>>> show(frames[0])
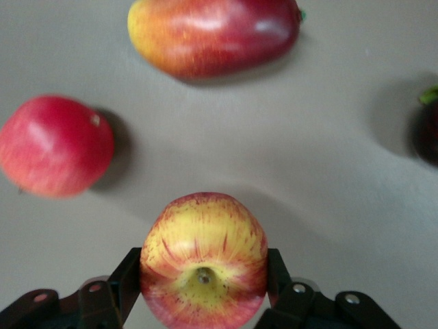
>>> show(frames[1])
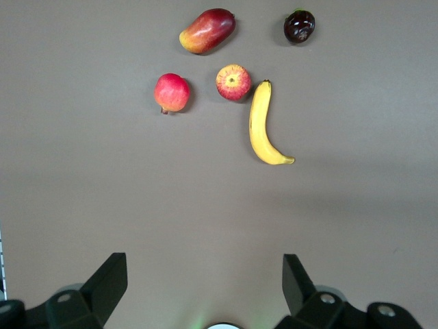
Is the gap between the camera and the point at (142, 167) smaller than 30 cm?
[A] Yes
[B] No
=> B
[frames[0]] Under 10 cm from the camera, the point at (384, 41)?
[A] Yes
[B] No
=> B
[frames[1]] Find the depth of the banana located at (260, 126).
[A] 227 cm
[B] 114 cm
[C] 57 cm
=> C
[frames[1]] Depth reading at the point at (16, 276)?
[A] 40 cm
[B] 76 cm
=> B
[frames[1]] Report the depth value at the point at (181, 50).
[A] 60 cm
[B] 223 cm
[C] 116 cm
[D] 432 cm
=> A
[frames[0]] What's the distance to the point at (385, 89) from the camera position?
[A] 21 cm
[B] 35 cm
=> A
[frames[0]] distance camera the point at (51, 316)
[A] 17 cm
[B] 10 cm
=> B
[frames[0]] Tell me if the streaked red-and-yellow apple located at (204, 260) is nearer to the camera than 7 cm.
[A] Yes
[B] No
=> B
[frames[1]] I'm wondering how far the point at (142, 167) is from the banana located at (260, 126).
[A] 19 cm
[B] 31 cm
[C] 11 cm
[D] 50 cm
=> B
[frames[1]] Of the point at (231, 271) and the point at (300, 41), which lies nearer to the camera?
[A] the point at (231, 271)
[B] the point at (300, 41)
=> B
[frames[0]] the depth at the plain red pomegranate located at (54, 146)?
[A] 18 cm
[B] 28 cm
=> A
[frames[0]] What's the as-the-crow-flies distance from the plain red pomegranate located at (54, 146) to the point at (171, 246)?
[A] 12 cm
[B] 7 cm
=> A
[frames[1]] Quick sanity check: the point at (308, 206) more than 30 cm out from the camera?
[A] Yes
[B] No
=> A
